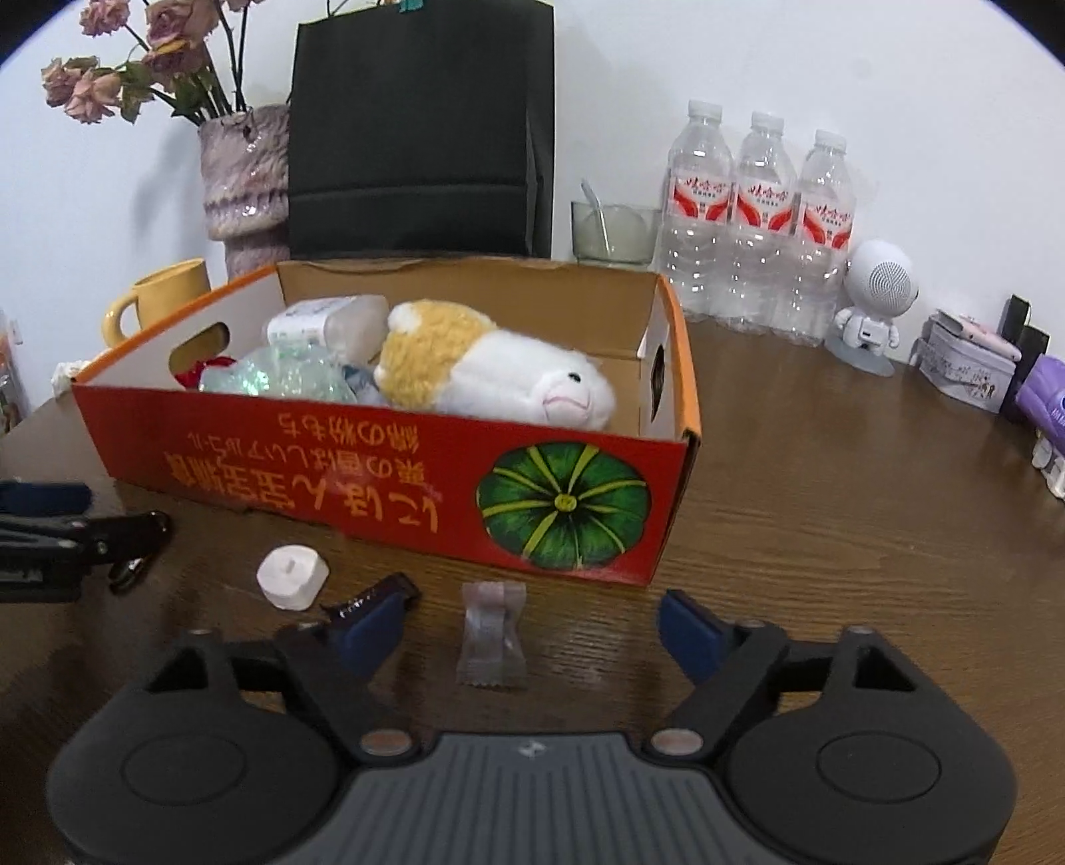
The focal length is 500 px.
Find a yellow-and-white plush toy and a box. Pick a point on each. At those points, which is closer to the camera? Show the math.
Yellow-and-white plush toy: pixel (445, 355), depth ≈ 22.1 cm
Box: pixel (523, 497), depth ≈ 16.8 cm
Compare the depths: 16.8 < 22.1
Closer: box
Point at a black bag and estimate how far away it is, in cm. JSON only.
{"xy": [423, 139], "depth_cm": 34.7}
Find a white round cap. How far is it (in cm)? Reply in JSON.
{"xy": [293, 571], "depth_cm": 17.7}
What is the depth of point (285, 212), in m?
0.430
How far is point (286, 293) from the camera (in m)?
0.377
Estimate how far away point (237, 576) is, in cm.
18.3
